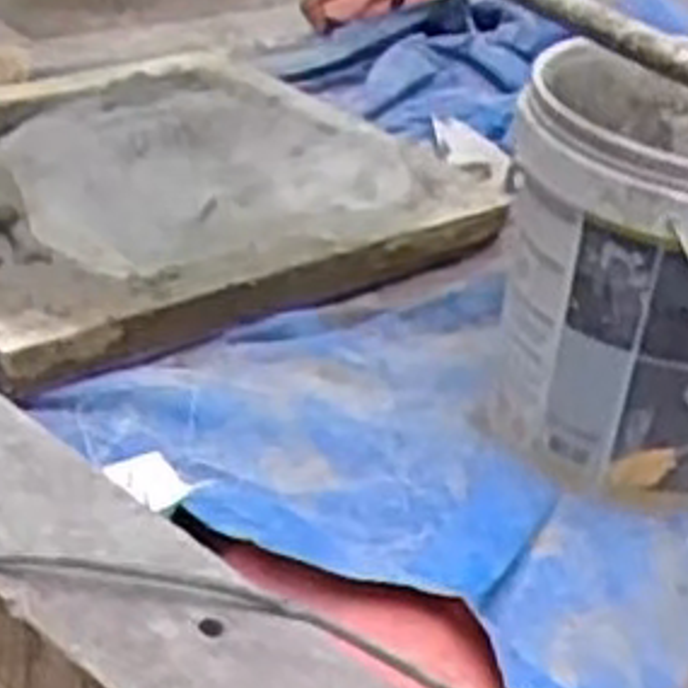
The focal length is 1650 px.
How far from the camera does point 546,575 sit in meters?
1.304

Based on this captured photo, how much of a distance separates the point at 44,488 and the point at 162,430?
0.257m

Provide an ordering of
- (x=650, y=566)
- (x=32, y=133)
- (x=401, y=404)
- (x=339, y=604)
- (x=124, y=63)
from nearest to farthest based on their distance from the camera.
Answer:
(x=339, y=604) → (x=650, y=566) → (x=401, y=404) → (x=32, y=133) → (x=124, y=63)

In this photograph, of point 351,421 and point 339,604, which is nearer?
point 339,604

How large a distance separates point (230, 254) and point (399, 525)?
35.9cm

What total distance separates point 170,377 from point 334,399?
14.7 cm

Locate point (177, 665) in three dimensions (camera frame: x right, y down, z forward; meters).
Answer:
(-0.100, 0.193, 0.980)

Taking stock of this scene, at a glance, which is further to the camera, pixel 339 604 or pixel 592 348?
pixel 592 348

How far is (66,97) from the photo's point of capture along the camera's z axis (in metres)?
1.825

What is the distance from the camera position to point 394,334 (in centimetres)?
159.8

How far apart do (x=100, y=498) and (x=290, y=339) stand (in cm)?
46.4

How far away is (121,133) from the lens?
5.802ft

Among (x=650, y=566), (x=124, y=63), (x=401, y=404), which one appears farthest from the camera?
(x=124, y=63)

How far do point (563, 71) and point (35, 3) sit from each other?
106.6cm

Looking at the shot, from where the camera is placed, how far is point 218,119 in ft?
6.139

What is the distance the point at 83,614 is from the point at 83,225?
686 millimetres

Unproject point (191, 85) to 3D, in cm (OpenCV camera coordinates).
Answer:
(-17.7, -30.0, 192.1)

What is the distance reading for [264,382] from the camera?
147.1 centimetres

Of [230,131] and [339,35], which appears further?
[339,35]

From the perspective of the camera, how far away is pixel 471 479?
1.396 metres

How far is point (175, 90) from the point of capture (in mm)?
1886

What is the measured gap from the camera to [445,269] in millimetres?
1712

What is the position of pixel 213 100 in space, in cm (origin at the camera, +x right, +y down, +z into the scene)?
(-15.1, -28.1, 191.0)
